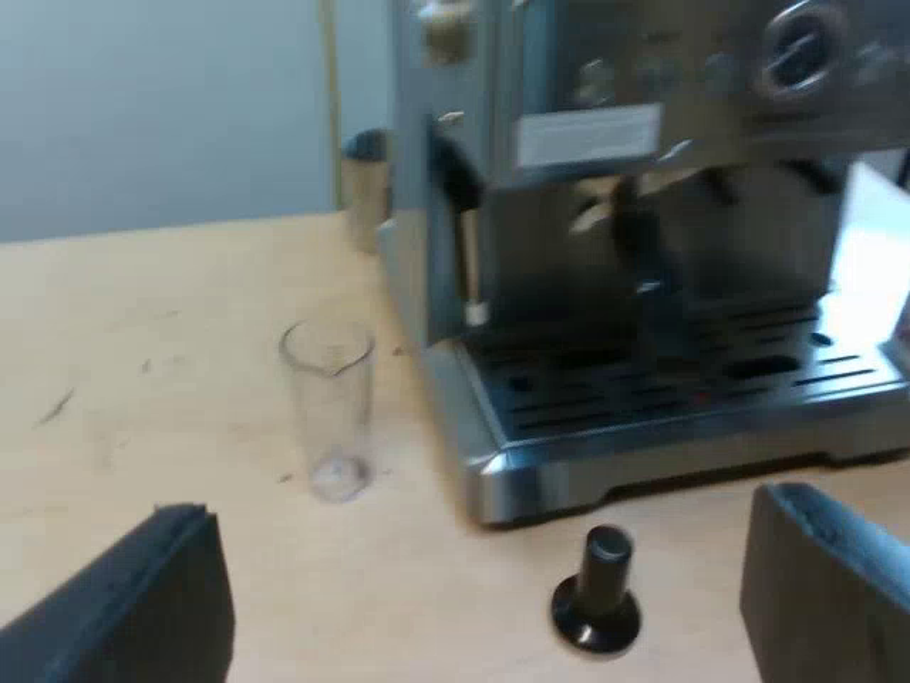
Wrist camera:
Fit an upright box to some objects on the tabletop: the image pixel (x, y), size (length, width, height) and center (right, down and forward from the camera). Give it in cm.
1. black tamper: [593, 609], [4.7, 3.3, 6.7], [7.6, 13.1, 45.1] cm
2. clear glass cup: [329, 366], [5.0, 4.8, 11.2], [-7.4, 4.7, 52.0] cm

